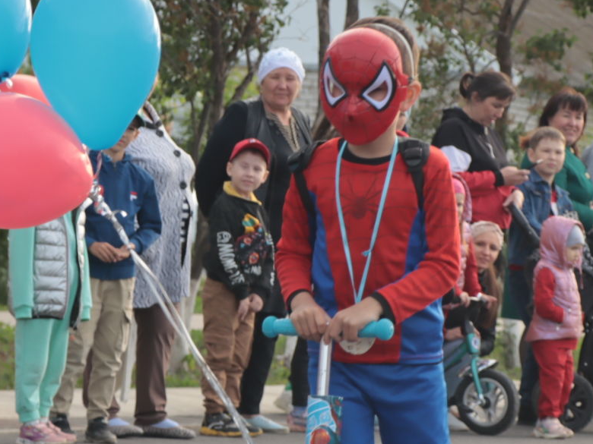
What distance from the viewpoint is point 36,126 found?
17.2 ft

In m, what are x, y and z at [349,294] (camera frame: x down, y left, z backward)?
(0.22, -0.16, -4.91)

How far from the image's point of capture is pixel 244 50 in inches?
724

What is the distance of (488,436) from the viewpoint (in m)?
11.3

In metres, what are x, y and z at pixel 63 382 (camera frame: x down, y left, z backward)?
(1.02, 1.49, -10.54)

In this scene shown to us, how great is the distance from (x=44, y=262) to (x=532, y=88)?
1994cm

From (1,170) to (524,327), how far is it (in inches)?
279

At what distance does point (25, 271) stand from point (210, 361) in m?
1.75

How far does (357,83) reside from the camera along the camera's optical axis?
15.7ft

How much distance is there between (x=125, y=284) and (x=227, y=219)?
0.76m

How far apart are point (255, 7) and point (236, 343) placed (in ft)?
23.7

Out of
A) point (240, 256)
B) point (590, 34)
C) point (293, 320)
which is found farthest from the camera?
point (590, 34)

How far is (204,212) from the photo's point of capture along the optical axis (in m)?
11.6

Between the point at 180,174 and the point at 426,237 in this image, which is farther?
the point at 180,174

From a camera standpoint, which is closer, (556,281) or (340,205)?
(340,205)

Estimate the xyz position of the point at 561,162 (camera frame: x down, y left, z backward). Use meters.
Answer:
(-0.41, -1.85, -11.75)

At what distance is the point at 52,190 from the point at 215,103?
12.3m

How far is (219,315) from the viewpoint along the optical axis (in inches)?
419

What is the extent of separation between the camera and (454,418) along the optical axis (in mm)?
12332

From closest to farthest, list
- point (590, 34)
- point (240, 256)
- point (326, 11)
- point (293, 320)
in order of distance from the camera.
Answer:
point (293, 320) < point (240, 256) < point (326, 11) < point (590, 34)

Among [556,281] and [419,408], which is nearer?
[419,408]

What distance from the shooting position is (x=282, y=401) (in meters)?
12.6

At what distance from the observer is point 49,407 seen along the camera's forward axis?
33.1ft
